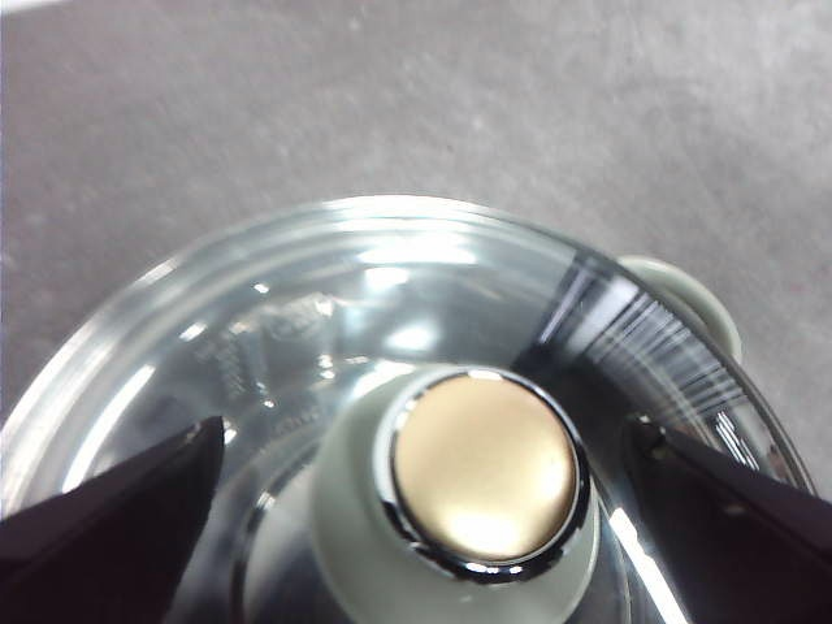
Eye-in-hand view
To hold on to the lid located at <276, 324> with a single half-width crop, which side should I cut away, left or right?
=> Right.
A pointer held at the lid located at <276, 324> should indicate the pot handle located at <683, 289>. Which way in the image does it aim horizontally, left or right?
=> Right.
Answer true or false: in the wrist camera view, the gripper is to the right of the pot handle located at <683, 289>.
=> False.
